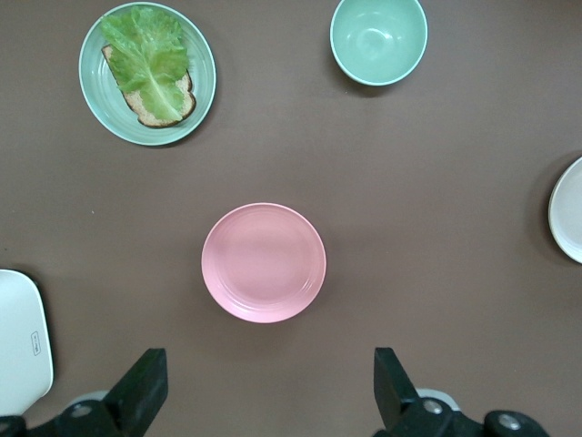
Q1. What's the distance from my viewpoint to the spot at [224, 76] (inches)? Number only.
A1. 21.2

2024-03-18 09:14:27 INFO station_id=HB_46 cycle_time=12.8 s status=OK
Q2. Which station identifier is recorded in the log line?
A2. The identifier is HB_46.

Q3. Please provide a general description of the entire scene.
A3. The photograph shows a brownish-grey surface viewed from above, holding a pink plate near the centre, a mint-green plate with bread and lettuce at the upper left, and a mint-green bowl at the top. White objects are partly visible at the left and right edges. Two dark gripper parts extend into view along the bottom.

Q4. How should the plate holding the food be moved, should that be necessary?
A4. It should be kept level and moved slowly so that the lettuce and bread do not slide off.

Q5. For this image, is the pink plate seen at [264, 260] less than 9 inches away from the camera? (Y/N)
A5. N

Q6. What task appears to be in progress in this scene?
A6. A sandwich appears to be in the process of being assembled on a plate.

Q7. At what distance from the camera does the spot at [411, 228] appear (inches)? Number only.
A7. 22.8

